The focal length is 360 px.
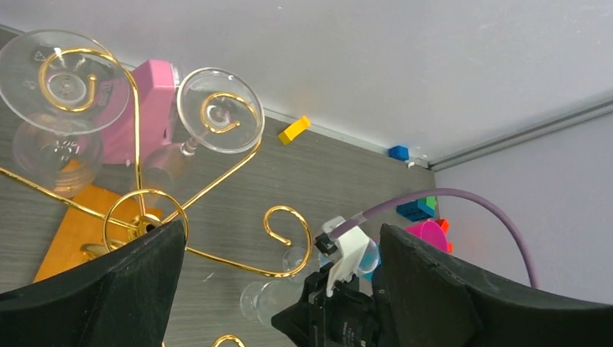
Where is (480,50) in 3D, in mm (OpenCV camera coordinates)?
(295, -207, 634)

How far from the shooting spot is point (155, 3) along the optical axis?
49.9 centimetres

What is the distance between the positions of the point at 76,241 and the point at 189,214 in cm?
17.1

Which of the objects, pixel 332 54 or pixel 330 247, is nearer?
pixel 330 247

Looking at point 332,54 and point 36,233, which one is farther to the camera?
point 332,54

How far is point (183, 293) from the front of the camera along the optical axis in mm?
544

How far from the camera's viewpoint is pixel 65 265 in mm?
445

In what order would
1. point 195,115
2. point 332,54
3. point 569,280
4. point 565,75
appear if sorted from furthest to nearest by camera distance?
point 569,280 → point 565,75 → point 332,54 → point 195,115

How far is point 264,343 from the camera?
0.601 meters

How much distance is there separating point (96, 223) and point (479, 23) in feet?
2.085

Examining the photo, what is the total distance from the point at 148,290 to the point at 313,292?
0.994 ft

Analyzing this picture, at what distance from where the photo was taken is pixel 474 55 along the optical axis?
646 millimetres

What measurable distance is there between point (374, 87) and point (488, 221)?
50.3cm

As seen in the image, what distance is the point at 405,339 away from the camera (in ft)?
0.385

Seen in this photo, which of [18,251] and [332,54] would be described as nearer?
[18,251]

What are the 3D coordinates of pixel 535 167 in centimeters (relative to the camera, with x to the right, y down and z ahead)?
(54.9, -1.4, 89.8)

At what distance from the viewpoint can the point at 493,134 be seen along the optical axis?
93.7 centimetres

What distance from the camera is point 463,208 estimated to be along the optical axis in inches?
40.14

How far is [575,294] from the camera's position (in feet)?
2.563

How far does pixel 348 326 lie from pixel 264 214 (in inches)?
13.38

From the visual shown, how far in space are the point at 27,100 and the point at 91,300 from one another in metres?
0.177

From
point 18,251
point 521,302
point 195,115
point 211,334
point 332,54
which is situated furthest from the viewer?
point 332,54

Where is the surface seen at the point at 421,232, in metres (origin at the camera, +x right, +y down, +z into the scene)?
(0.219, 0.113, 0.705)
